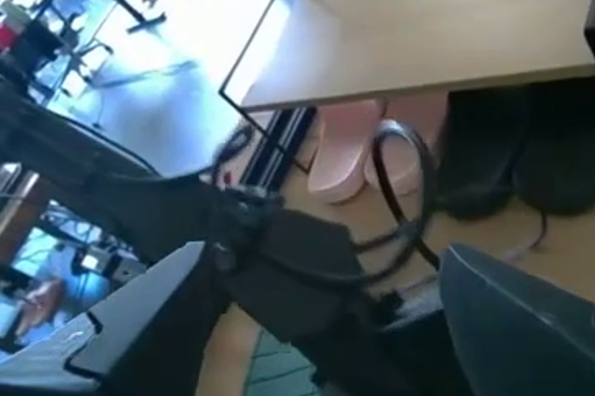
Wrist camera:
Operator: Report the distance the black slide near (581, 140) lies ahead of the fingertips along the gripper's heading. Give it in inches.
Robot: 13.8
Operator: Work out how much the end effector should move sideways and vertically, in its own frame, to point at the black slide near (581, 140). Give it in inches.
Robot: 9.7 right; 3.2 down
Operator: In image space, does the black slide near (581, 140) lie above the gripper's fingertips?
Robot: yes
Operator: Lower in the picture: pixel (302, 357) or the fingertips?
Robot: pixel (302, 357)
